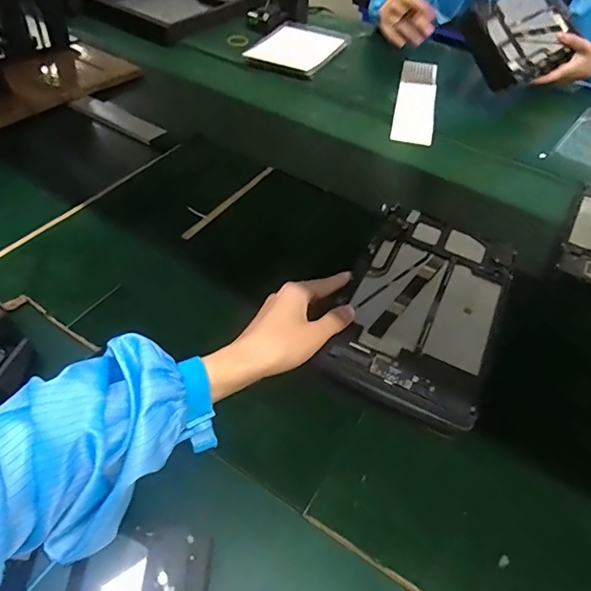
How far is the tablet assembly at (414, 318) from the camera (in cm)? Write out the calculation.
Endpoints: (455, 228), (384, 404)
Physical span ≈ 19.2 cm
Apparent span = √((455 − 384)² + (404 − 228)²) = 190 px
Focal length ≈ 480 px
Depth = focal length × physical span ÷ apparent span = 480 × 19.2 ÷ 190 = 48.5 cm
